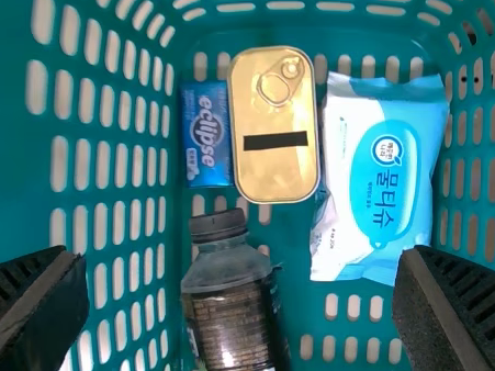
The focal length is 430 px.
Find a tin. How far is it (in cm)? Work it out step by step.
Position in the image: (274, 128)
Endpoints: (269, 47), (279, 203)
Size in pixels = sqrt((279 - 269)**2 + (203 - 47)**2) = 156 px
Real size ~ 10.1 cm
Depth = focal length * real size / size in pixels = 430 * 10.1 / 156 = 27.8 cm
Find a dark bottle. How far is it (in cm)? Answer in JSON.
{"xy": [237, 337], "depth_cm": 28.2}
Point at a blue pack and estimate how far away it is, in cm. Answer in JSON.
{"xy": [205, 134], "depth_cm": 31.2}
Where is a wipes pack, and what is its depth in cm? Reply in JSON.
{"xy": [380, 183], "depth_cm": 28.0}
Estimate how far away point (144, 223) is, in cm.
28.4
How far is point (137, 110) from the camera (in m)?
0.27
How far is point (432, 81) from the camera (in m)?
0.29
